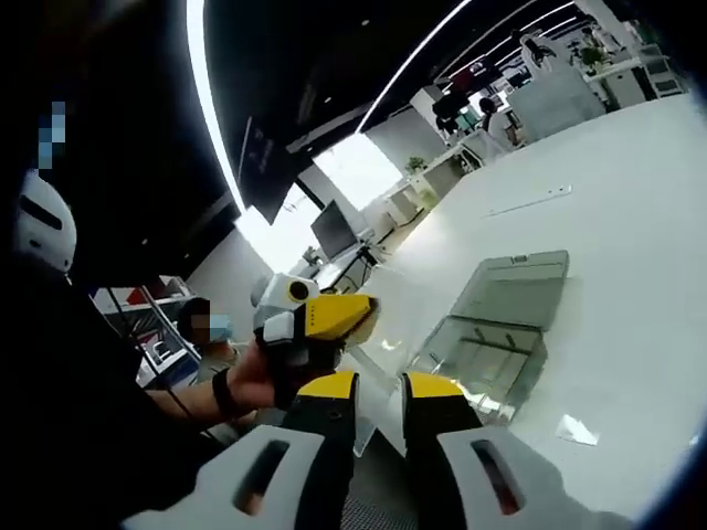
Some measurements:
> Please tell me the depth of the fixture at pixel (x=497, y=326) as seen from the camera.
245 millimeters
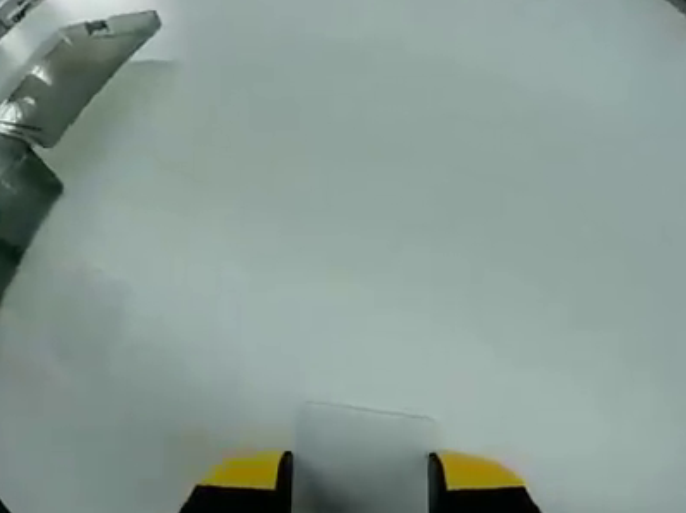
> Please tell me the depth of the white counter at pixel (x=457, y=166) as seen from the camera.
171 millimeters
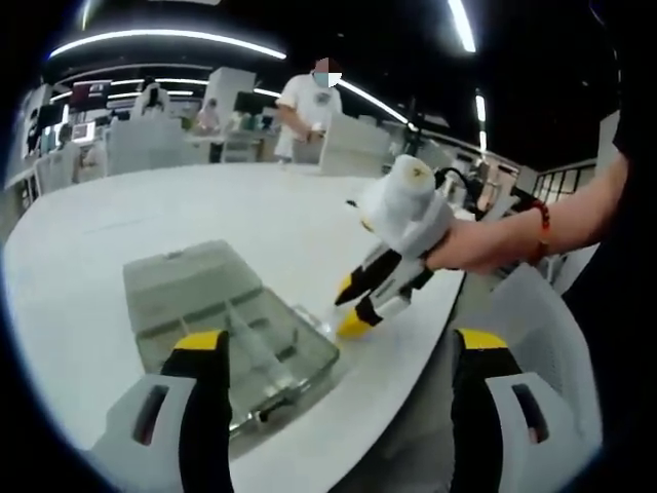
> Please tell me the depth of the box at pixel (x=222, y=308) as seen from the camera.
192 millimeters
